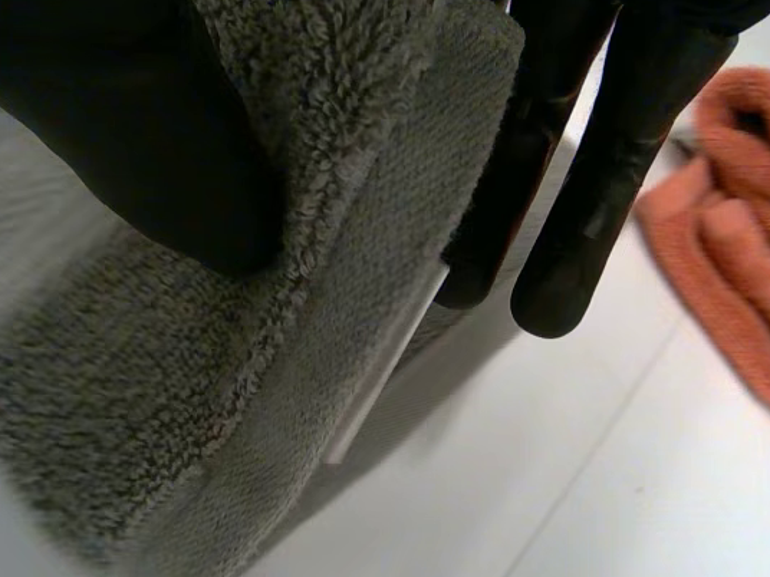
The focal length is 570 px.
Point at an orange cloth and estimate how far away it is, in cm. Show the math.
Pixel: (743, 224)
Edge pixels: (738, 69), (738, 371)
Apparent size = 371 − 69 = 302 px
Actual size ≈ 14.1 cm
Depth = focal length × actual size ÷ apparent size = 570 × 14.1 ÷ 302 = 26.6 cm
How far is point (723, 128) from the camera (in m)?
0.273
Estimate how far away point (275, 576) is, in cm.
14.7
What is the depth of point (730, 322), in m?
0.259
